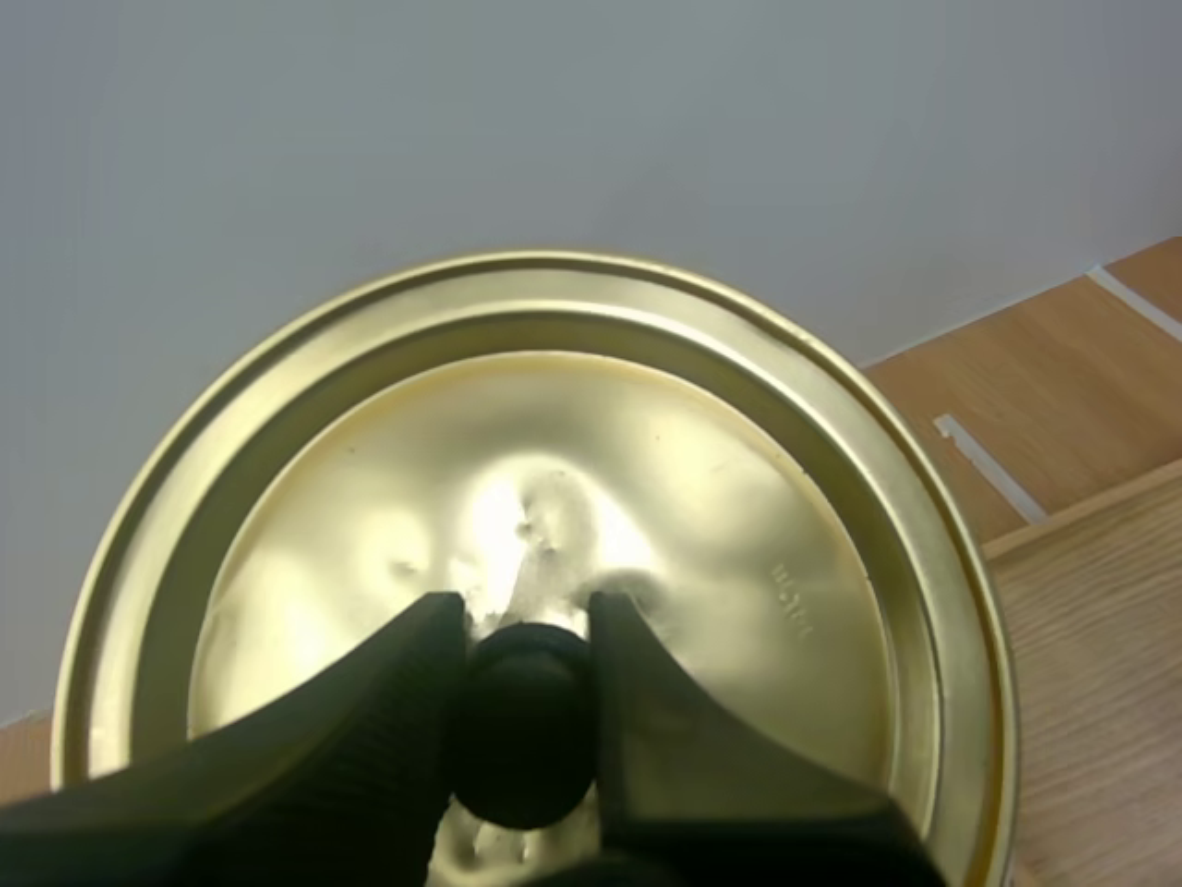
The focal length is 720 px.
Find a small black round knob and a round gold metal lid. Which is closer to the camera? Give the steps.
Small black round knob: at (519, 747), depth ≈ 10.5 cm
Round gold metal lid: at (523, 433), depth ≈ 14.3 cm
Compare the depths: 10.5 < 14.3
Closer: small black round knob
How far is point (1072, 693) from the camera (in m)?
0.324
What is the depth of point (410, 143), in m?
0.270
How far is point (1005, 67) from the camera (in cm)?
34.3
